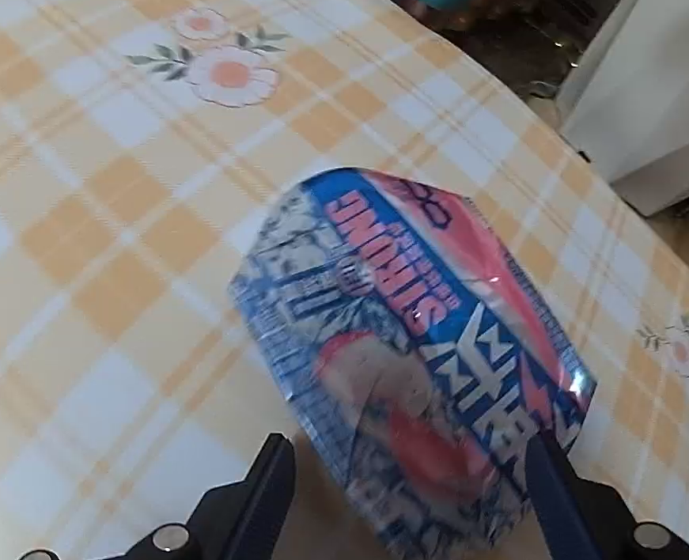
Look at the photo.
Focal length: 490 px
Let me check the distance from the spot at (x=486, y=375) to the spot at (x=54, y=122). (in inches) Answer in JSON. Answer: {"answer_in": 6.8}
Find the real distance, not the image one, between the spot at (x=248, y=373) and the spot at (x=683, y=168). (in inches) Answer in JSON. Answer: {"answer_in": 11.5}
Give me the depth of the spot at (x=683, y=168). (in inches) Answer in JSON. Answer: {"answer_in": 10.1}
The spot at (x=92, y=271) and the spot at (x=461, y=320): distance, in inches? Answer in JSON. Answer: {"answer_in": 4.5}
